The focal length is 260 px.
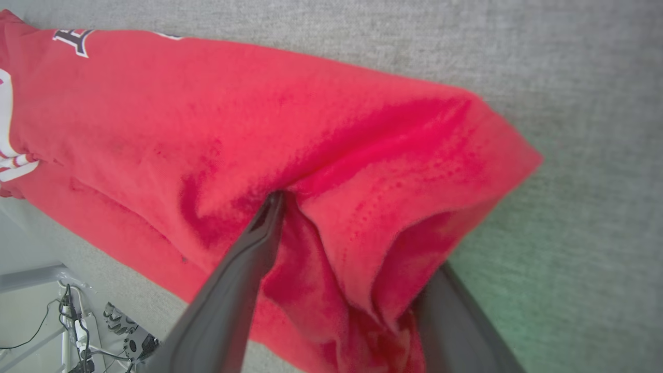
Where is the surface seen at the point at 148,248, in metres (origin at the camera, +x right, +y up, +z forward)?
(-0.108, -0.040, 0.148)

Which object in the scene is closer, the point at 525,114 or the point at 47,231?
the point at 525,114

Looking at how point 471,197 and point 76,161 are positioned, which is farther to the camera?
point 76,161

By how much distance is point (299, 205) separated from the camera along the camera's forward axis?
0.334 ft

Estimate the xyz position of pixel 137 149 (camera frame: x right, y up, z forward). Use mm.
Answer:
(-108, 18, 140)

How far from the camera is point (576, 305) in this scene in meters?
0.07

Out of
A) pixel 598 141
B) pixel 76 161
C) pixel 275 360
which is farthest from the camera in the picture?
pixel 76 161

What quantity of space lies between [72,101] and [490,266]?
26.0 centimetres

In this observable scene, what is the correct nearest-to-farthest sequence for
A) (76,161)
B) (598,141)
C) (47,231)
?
1. (598,141)
2. (76,161)
3. (47,231)

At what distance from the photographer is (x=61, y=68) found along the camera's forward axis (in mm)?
173

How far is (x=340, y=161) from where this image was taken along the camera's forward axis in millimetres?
95

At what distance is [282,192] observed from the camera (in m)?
0.10

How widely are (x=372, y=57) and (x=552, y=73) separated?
0.186 ft

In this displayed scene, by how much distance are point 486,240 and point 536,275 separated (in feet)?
0.06

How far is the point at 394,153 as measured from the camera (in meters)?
0.09

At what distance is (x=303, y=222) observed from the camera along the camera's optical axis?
4.05 inches

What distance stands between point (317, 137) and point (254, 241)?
0.140 ft

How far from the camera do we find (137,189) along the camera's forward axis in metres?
0.14

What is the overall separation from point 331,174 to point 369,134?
0.80 inches

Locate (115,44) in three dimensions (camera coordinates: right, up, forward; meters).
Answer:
(-0.130, 0.083, 0.148)

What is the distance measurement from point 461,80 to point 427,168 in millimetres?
31

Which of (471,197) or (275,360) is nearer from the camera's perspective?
(471,197)

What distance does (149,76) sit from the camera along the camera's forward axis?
0.14 m
